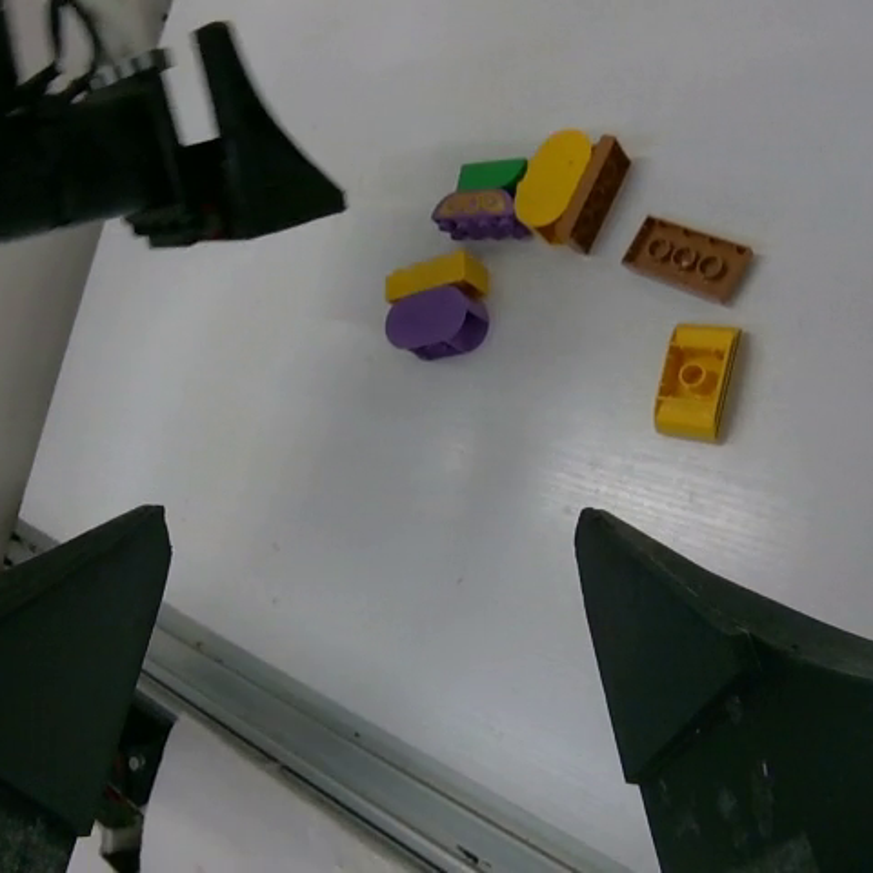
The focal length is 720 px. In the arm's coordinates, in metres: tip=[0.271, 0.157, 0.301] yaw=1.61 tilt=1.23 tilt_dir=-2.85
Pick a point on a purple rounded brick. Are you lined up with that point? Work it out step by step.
Purple rounded brick: at (437, 322)
Going straight down, the gripper lands at: (707, 590)
Offset right in the picture ≈ -0.137 m
Offset up in the picture ≈ 0.172 m
Picture right, in the arm's axes = (cos(yaw), sin(yaw)) = (cos(1.61), sin(1.61)) = (-0.039, 0.999)
Picture up, in the arm's axes = (-sin(yaw), cos(yaw)) = (-0.999, -0.039)
Move = offset right × picture right + offset up × picture up = -0.137 × (-0.039, 0.999) + 0.172 × (-0.999, -0.039) = (-0.166, -0.144) m
New position = tip + move = (0.271, 0.157) + (-0.166, -0.144) = (0.105, 0.013) m
Length of the move = √((-0.166)² + (-0.144)²) = 0.220 m
Lined up (within 0.02 m)? 0.220 ≥ 0.02, so no
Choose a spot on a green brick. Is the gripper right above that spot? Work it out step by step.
Green brick: at (488, 173)
Going straight down, the gripper lands at: (707, 590)
Offset right in the picture ≈ -0.096 m
Offset up in the picture ≈ 0.266 m
Picture right, in the arm's axes = (cos(yaw), sin(yaw)) = (cos(1.61), sin(1.61)) = (-0.039, 0.999)
Picture up, in the arm's axes = (-sin(yaw), cos(yaw)) = (-0.999, -0.039)
Move = offset right × picture right + offset up × picture up = -0.096 × (-0.039, 0.999) + 0.266 × (-0.999, -0.039) = (-0.262, -0.106) m
New position = tip + move = (0.271, 0.157) + (-0.262, -0.106) = (0.009, 0.051) m
Length of the move = √((-0.262)² + (-0.106)²) = 0.283 m
Lined up (within 0.02 m)? 0.283 ≥ 0.02, so no
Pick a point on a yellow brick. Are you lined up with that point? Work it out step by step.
Yellow brick: at (457, 268)
Going straight down, the gripper lands at: (707, 590)
Offset right in the picture ≈ -0.121 m
Offset up in the picture ≈ 0.206 m
Picture right, in the arm's axes = (cos(yaw), sin(yaw)) = (cos(1.61), sin(1.61)) = (-0.039, 0.999)
Picture up, in the arm's axes = (-sin(yaw), cos(yaw)) = (-0.999, -0.039)
Move = offset right × picture right + offset up × picture up = -0.121 × (-0.039, 0.999) + 0.206 × (-0.999, -0.039) = (-0.201, -0.129) m
New position = tip + move = (0.271, 0.157) + (-0.201, -0.129) = (0.070, 0.028) m
Length of the move = √((-0.201)² + (-0.129)²) = 0.239 m
Lined up (within 0.02 m)? 0.239 ≥ 0.02, so no
